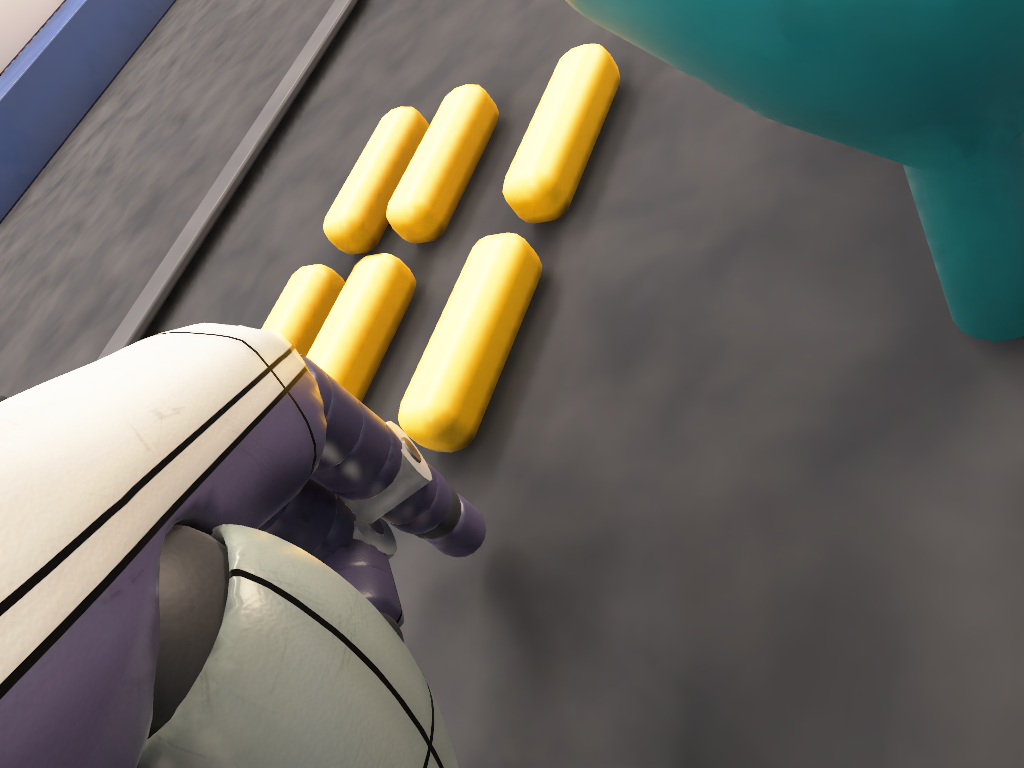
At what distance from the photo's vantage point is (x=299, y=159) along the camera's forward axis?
449 mm

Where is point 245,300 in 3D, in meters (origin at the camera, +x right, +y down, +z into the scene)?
(-0.129, -0.041, 0.386)

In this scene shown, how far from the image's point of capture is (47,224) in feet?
2.335

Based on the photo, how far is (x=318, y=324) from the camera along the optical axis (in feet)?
1.019

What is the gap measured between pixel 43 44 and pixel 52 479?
1.031 meters

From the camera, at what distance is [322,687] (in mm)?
79

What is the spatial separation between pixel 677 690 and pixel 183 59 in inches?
31.38

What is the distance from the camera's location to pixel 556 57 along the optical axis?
1.124 ft

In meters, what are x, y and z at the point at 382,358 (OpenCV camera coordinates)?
(-0.047, -0.009, 0.288)

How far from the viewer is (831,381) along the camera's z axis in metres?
0.182

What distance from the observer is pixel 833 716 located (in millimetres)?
144

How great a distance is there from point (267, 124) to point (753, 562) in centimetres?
41.4

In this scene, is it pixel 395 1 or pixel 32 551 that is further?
pixel 395 1

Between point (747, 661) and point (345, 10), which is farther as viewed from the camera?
point (345, 10)

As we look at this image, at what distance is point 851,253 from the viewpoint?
7.81 inches

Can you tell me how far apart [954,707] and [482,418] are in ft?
0.471

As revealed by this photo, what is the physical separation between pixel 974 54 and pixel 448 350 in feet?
0.533

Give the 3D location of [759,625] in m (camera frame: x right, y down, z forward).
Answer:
(0.050, 0.049, 0.161)

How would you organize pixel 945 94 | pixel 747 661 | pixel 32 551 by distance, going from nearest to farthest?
1. pixel 32 551
2. pixel 945 94
3. pixel 747 661

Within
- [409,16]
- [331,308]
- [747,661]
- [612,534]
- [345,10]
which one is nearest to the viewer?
[747,661]

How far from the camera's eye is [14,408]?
0.081m

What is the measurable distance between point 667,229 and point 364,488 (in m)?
0.134
